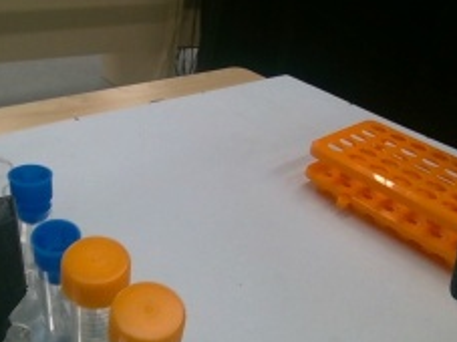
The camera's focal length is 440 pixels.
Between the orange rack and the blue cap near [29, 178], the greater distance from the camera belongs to the orange rack.
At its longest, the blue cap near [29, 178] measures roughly 0.9 inches.
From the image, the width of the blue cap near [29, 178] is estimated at 0.6 inches.
